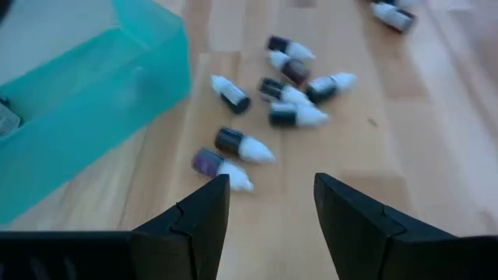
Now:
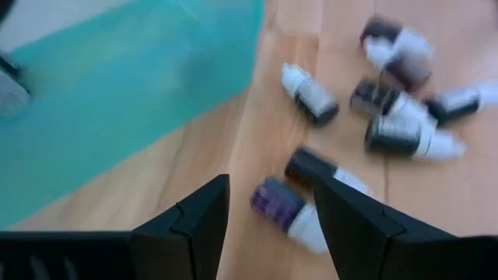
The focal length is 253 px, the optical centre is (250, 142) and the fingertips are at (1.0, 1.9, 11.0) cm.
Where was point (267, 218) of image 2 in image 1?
[203, 173]
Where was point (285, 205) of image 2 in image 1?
[212, 163]
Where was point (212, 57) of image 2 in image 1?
[157, 78]
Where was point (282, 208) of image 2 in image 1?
[210, 165]
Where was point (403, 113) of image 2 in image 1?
[289, 98]
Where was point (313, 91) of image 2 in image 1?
[232, 91]
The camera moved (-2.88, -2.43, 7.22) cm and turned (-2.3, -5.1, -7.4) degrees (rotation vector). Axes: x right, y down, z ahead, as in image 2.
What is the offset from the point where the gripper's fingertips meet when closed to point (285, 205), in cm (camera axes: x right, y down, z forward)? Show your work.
Match in image 1: (212, 163)
Lens distortion: small
Without the rotation = (212, 163) rotated by (2.3, 5.1, 7.4) degrees = (233, 149)
Parallax in y = 149 - 205 = -56 px
Pixels from centre = 149 - 142 = 7 px
Depth = (focal length · move down - pixels from centre · move ahead) / parallax = (253 · (-2.43) - 7 · 7.22) / (-56) = (-614.79 - 50.54) / (-56) = -665.33 / (-56) = 11.9 cm
Right of the camera = (x - centre x) · depth / focal length = (285 - 250) · 11.9 / 253 = 1.6 cm
Down from the camera = (y - centre y) · depth / focal length = (205 - 142) · 11.9 / 253 = 3.0 cm
Offset = (right, down, depth) - fingertips = (1.6, 3.0, 11.9) - (1.0, 1.9, 11.0) = (0.6, 1.1, 0.9) cm
Would the fingertips close on that exact spot? maybe
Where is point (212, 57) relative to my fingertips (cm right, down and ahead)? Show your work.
Match in image 1: (157, 78)
Lens distortion: small
Without the rotation = (157, 78) rotated by (2.3, 5.1, 7.4) degrees = (190, 59)
Parallax in x = 190 - 212 = -22 px
Pixels from centre = 190 - 250 = -60 px
Depth = (focal length · move right - pixels from centre · move ahead) / parallax = (253 · (-2.88) - (-60) · 7.22) / (-22) = (-728.64 - (-433.2)) / (-22) = -295.44 / (-22) = 13.4 cm
Right of the camera = (x - centre x) · depth / focal length = (212 - 250) · 13.4 / 253 = -2.0 cm
Down from the camera = (y - centre y) · depth / focal length = (57 - 142) · 13.4 / 253 = -4.5 cm
Offset = (right, down, depth) - fingertips = (-2.0, -4.5, 13.4) - (1.0, 1.9, 11.0) = (-3.0, -6.4, 2.4) cm
Would the fingertips close on that exact spot? no
